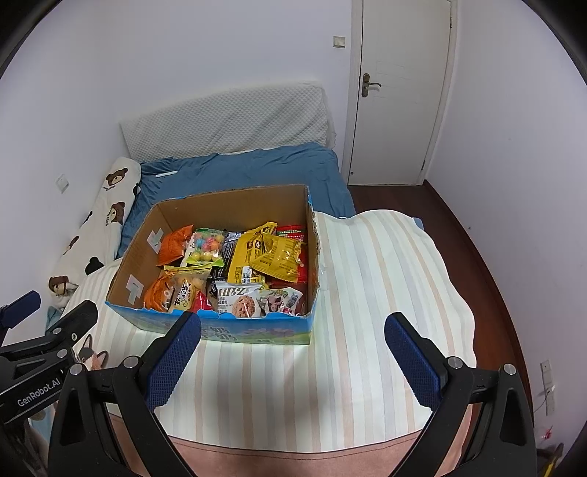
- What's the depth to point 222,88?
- Roughly 117.8 cm
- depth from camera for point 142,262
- Roughly 37.8 cm
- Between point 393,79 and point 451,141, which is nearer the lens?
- Point 393,79
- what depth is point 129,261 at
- Roughly 34.1 cm
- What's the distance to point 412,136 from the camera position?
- Roughly 156.0 cm
